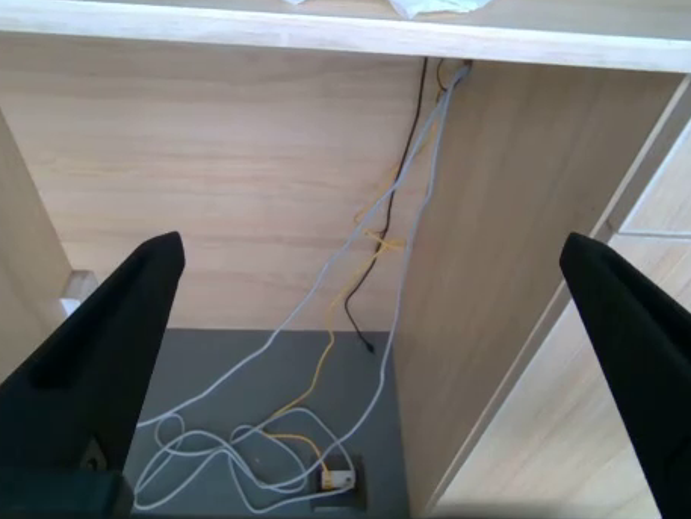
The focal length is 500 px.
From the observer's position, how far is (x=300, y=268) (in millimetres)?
1121

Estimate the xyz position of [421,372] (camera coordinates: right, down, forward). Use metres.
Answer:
(0.143, 0.216, 0.965)

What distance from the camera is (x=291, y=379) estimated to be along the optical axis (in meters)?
1.186

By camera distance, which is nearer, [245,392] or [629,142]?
[629,142]

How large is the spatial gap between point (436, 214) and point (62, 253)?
0.762 metres

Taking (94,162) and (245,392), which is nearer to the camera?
(94,162)

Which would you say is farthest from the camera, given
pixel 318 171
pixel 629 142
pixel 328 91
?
pixel 318 171

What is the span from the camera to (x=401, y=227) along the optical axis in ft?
3.369

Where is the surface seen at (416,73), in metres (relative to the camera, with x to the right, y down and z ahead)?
(0.111, -0.289, 0.808)

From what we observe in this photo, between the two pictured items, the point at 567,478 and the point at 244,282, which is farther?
the point at 244,282

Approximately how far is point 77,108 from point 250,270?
455mm

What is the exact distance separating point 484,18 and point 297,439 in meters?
0.991

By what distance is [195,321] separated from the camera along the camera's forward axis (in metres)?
1.252

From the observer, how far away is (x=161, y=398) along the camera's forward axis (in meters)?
1.142

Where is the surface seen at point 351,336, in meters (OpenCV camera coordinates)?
(0.016, 0.194, 1.266)

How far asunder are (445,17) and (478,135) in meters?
0.449

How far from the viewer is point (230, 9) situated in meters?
0.251

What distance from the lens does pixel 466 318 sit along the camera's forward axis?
2.374 ft

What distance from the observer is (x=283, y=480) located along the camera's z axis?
41.10 inches

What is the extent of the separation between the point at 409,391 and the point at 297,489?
30.3 cm

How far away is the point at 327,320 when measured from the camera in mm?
1245

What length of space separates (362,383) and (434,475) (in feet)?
1.162

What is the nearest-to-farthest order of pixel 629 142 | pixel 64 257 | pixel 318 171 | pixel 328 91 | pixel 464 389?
pixel 629 142 → pixel 464 389 → pixel 328 91 → pixel 318 171 → pixel 64 257
